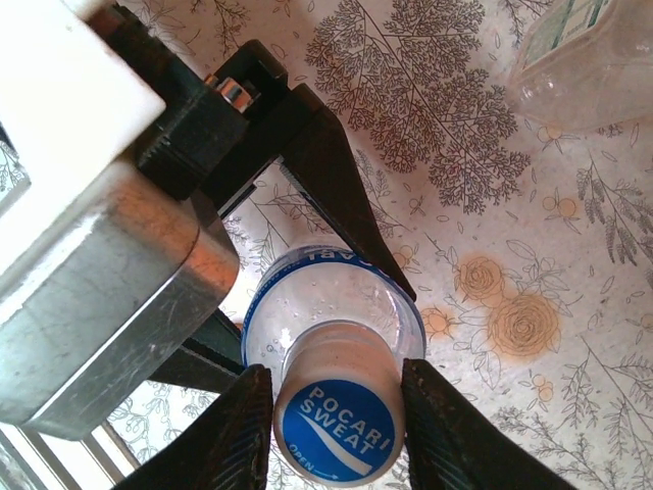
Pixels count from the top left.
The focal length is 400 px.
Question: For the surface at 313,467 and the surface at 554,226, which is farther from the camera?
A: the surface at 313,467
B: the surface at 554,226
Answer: B

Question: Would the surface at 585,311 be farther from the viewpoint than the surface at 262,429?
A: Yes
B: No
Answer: A

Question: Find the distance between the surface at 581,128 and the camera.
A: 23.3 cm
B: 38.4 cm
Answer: A

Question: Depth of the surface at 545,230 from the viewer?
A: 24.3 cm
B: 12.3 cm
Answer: A

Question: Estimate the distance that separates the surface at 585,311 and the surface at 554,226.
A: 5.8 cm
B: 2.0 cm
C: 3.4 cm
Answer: A

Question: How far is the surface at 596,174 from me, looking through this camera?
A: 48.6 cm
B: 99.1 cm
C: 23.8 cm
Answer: C

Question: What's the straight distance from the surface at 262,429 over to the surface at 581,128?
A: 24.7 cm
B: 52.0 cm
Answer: A

